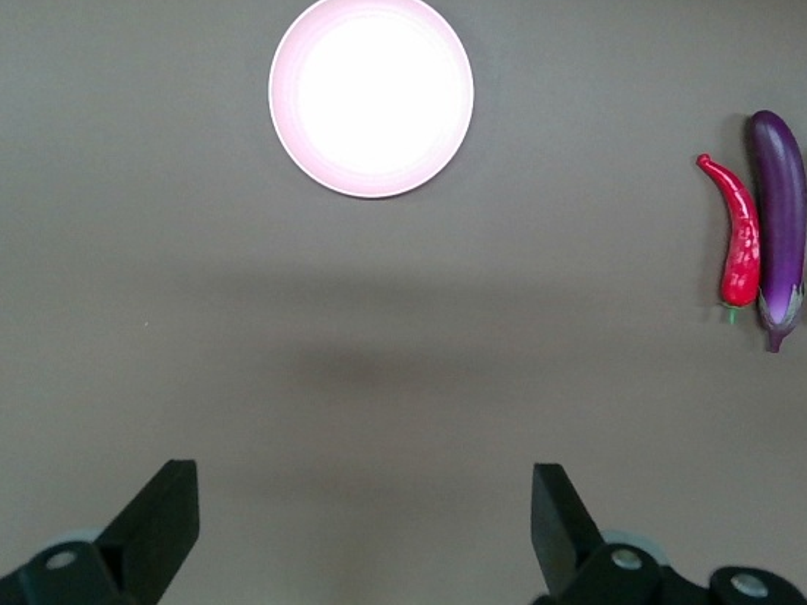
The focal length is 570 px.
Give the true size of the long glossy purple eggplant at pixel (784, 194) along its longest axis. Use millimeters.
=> 223 millimeters.
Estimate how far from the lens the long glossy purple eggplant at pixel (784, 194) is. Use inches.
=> 21.6 inches.
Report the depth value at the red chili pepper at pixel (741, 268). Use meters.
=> 0.577 meters.
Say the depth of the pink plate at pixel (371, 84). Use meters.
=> 0.560 meters.
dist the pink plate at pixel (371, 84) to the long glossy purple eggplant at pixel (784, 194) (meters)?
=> 0.418 meters.
